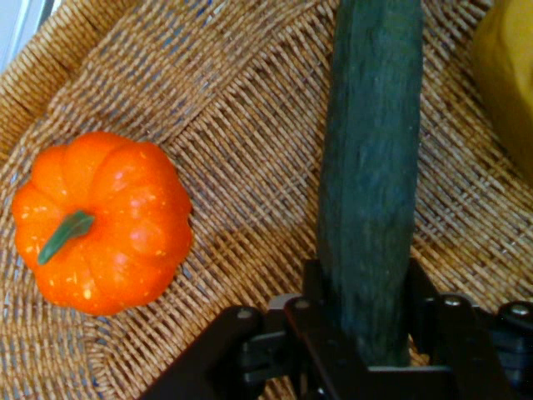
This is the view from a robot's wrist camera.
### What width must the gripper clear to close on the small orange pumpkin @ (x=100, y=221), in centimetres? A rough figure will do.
7cm

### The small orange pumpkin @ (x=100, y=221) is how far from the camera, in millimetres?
214mm

